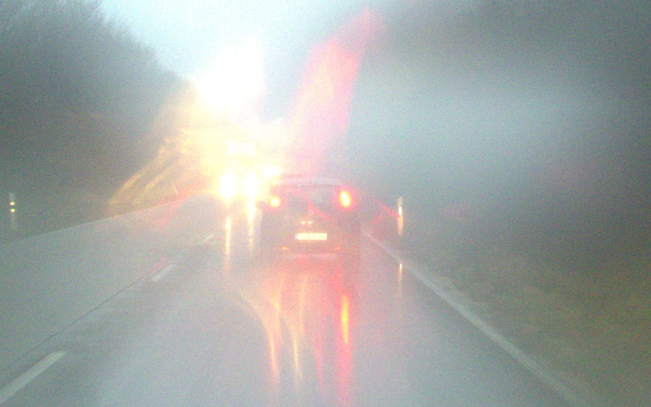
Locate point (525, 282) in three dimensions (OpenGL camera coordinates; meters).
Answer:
(2.72, -1.07, -20.01)

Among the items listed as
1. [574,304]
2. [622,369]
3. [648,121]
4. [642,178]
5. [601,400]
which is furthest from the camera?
[648,121]

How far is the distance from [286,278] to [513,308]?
7399mm

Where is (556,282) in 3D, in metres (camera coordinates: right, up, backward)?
(3.05, -1.04, -19.40)

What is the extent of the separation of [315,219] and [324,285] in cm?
105

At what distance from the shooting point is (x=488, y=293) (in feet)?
61.2

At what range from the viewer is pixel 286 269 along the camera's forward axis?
23.3 meters

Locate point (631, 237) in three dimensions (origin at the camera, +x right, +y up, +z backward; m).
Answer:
(6.27, -0.69, -30.10)

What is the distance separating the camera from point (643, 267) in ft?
96.9

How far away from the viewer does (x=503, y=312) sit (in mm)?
16329

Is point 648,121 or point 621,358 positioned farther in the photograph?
point 648,121

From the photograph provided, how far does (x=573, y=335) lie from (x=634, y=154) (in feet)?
55.6

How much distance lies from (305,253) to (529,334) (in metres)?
9.11

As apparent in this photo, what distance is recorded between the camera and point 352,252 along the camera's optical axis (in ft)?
76.5

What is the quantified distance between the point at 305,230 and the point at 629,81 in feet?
41.3

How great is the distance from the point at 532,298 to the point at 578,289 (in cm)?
248

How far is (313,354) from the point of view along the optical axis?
76.2 ft

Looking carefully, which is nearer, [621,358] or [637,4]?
[621,358]

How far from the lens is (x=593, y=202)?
30579mm

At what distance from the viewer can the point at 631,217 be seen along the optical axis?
29937mm

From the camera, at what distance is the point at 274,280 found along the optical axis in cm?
2319

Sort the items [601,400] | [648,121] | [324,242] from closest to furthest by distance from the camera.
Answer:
1. [601,400]
2. [324,242]
3. [648,121]

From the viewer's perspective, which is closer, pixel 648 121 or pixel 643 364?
pixel 643 364
